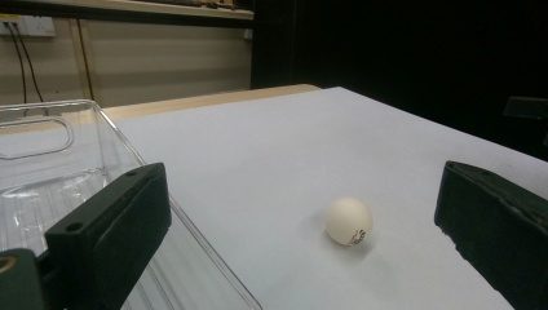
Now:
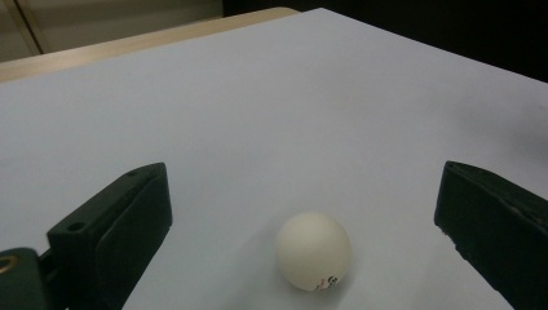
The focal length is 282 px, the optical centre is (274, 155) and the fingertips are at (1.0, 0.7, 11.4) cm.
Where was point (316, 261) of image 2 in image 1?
[351, 220]
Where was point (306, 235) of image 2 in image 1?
[345, 206]
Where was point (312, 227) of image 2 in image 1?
[348, 203]
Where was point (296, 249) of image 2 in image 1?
[339, 213]
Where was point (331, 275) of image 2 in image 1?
[361, 229]
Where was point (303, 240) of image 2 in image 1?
[342, 210]
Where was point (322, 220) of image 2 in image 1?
[354, 200]
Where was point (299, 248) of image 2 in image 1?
[341, 212]
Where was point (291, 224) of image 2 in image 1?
[335, 202]
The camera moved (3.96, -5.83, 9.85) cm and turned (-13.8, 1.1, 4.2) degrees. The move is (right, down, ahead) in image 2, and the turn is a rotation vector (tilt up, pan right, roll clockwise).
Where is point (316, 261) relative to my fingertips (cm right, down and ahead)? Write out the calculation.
In image 1: (351, 220)
Lens distortion: small
With the camera's turn undone = (351, 220) rotated by (13.8, -1.1, -4.2) degrees = (345, 145)
Parallax in y = 145 - 261 = -116 px
Pixels from centre = 145 - 155 = -10 px
Depth = (focal length × move down - pixels from centre × move ahead) / parallax = (282 × (-5.83) - (-10) × 9.85) / (-116) = (-1644.06 - (-98.5)) / (-116) = -1545.56 / (-116) = 13.3 cm
Right of the camera = (x - centre x) × depth / focal length = (316 - 274) × 13.3 / 282 = 2.0 cm
Down from the camera = (y - centre y) × depth / focal length = (261 - 155) × 13.3 / 282 = 5.0 cm
Offset = (right, down, depth) - fingertips = (2.0, 5.0, 13.3) - (1.0, 0.7, 11.4) = (1.0, 4.3, 1.9) cm
Is that point where the fingertips would close? no
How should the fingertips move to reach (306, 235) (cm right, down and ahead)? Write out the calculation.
In image 1: (345, 206)
Lens distortion: small
With the camera's turn undone = (345, 206) rotated by (13.8, -1.1, -4.2) degrees = (339, 132)
Parallax in y = 132 - 235 = -103 px
Pixels from centre = 132 - 155 = -23 px
Depth = (focal length × move down - pixels from centre × move ahead) / parallax = (282 × (-5.83) - (-23) × 9.85) / (-103) = (-1644.06 - (-226.55)) / (-103) = -1417.51 / (-103) = 13.8 cm
Right of the camera = (x - centre x) × depth / focal length = (306 - 274) × 13.8 / 282 = 1.6 cm
Down from the camera = (y - centre y) × depth / focal length = (235 - 155) × 13.8 / 282 = 3.9 cm
Offset = (right, down, depth) - fingertips = (1.6, 3.9, 13.8) - (1.0, 0.7, 11.4) = (0.6, 3.2, 2.4) cm
Is that point where the fingertips would close? no
